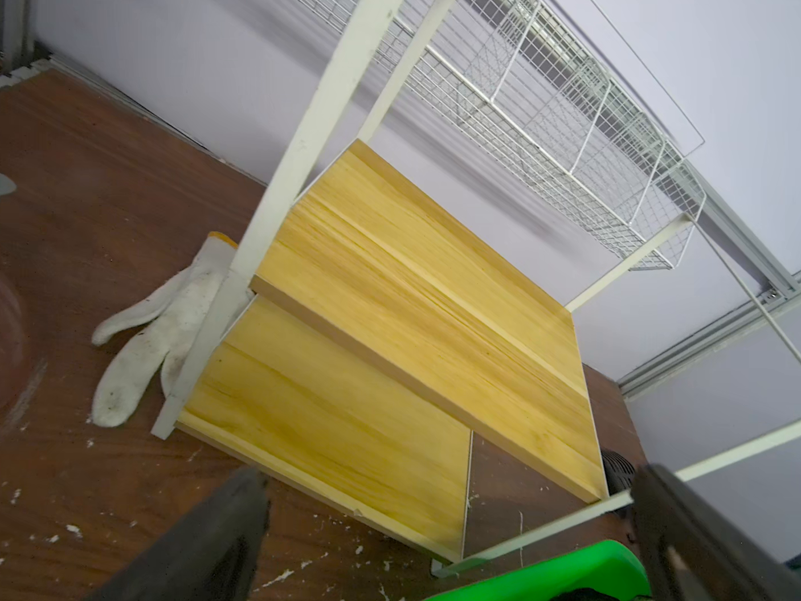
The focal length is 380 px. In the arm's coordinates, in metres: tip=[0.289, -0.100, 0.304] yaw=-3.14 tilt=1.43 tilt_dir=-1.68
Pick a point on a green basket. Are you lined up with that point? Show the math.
Green basket: at (604, 568)
Where the gripper would land if lowered straight down: below the image
Offset right in the image ≈ 0.370 m
Offset up in the image ≈ 0.097 m
Image right, in the arm's axes = (cos(yaw), sin(yaw)) = (cos(-3.14), sin(-3.14)) = (-1.000, -0.002)
Image up, in the arm's axes = (-sin(yaw), cos(yaw)) = (0.002, -1.000)
Move = offset right * image right + offset up * image up = 0.370 * (-1.000, -0.002) + 0.097 * (0.002, -1.000) = (-0.370, -0.098) m
New position = tip + move = (0.289, -0.100) + (-0.370, -0.098) = (-0.081, -0.198) m
Distance to move = sqrt((-0.370)^2 + (-0.098)^2) = 0.383 m
Lined up (within 0.02 m)? 0.383 >= 0.02, so no
